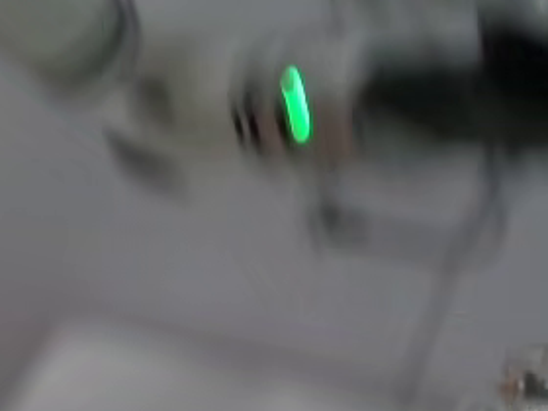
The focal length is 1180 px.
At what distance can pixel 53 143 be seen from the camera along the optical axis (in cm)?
71.6

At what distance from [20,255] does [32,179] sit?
2.03 inches

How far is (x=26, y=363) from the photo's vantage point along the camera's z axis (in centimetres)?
76.6

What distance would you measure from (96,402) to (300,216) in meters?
0.17

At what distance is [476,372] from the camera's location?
761 mm

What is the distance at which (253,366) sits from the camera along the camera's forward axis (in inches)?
30.07

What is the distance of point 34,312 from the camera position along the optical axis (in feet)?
2.47

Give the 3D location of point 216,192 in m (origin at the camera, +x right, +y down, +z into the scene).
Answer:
(-0.035, -0.008, 0.724)

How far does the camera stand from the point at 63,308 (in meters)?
0.75

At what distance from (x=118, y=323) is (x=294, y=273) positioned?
4.64 inches

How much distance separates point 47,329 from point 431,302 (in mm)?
244

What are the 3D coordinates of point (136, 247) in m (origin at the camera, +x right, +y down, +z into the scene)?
(-0.086, 0.026, 0.737)

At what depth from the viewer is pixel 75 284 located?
0.75 m

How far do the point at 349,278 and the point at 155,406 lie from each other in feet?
0.49

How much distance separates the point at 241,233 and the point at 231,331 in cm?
6.7

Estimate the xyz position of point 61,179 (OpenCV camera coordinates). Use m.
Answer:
(-0.130, -0.016, 0.724)

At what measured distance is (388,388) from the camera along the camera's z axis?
76.6 centimetres

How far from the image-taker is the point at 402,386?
0.77m
